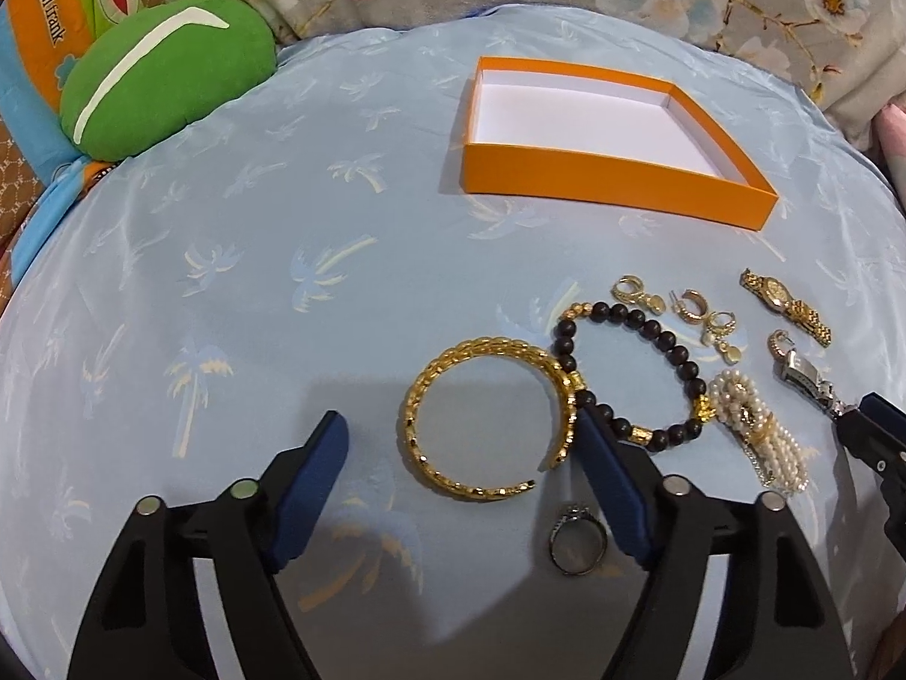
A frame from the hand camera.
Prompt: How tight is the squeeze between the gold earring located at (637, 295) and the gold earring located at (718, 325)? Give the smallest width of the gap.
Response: 2 centimetres

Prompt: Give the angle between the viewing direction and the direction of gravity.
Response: 33°

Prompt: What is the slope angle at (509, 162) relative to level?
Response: 90°

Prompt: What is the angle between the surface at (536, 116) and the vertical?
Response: 88°

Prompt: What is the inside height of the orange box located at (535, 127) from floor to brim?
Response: 3 centimetres

